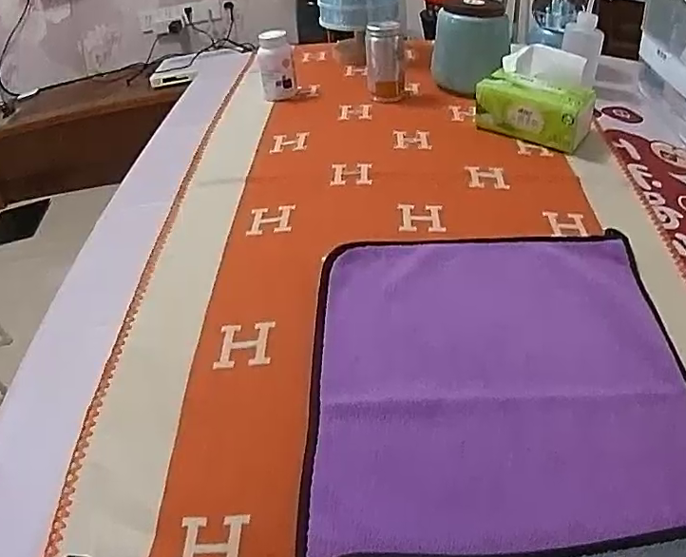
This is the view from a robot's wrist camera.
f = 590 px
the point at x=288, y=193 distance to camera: 63.0 cm.
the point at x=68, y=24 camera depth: 215.4 cm.
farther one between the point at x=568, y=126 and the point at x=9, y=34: The point at x=9, y=34.
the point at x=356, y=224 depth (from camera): 57.3 cm.
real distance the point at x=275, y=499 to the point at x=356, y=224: 29.9 cm.
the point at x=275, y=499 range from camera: 35.0 cm.
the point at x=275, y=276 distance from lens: 52.3 cm.
